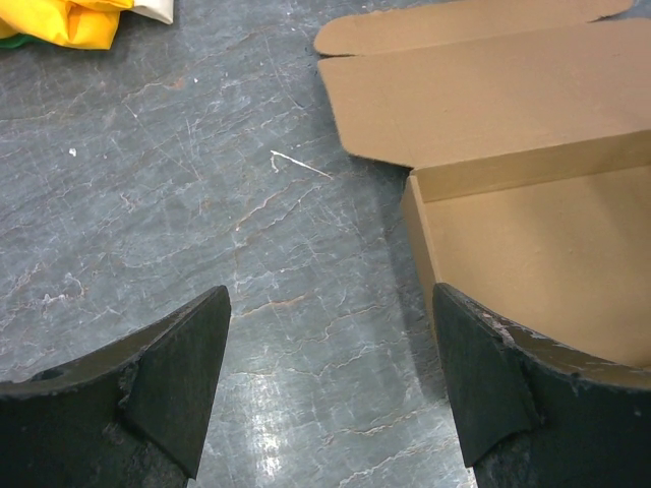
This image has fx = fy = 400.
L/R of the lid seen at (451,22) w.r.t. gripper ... right
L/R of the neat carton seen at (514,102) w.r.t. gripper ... right
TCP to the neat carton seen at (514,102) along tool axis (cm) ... 25
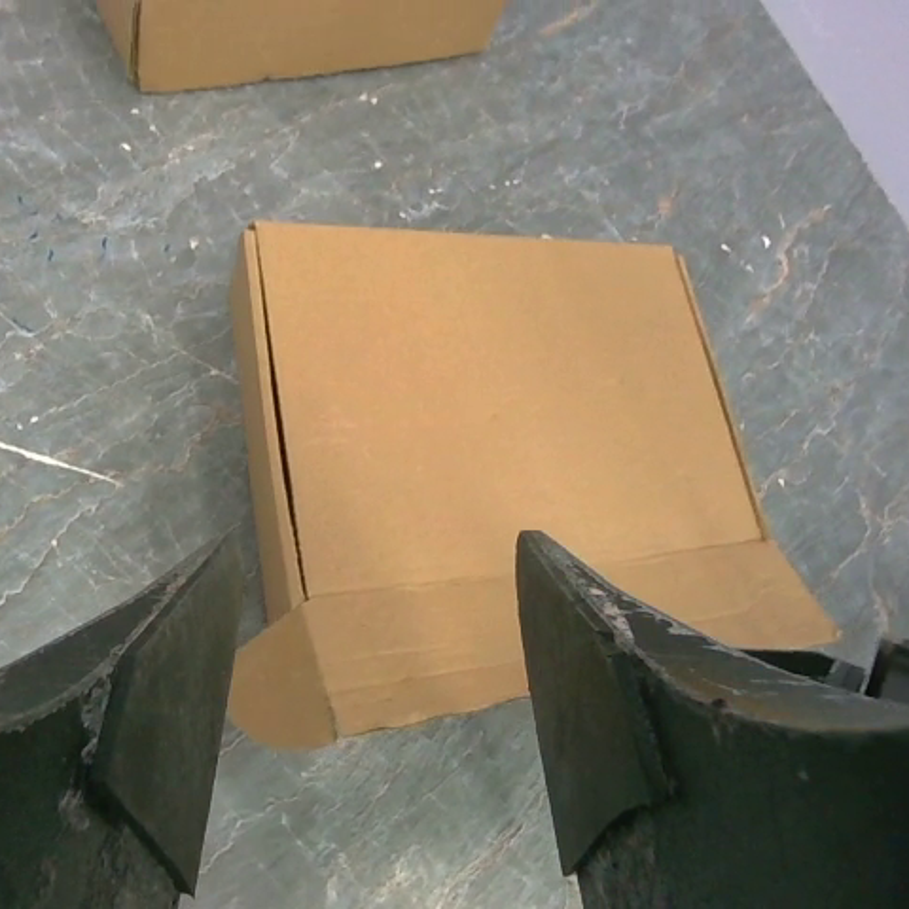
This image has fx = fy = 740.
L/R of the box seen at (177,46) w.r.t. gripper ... left
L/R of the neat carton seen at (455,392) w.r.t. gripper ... right
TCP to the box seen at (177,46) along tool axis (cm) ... 35
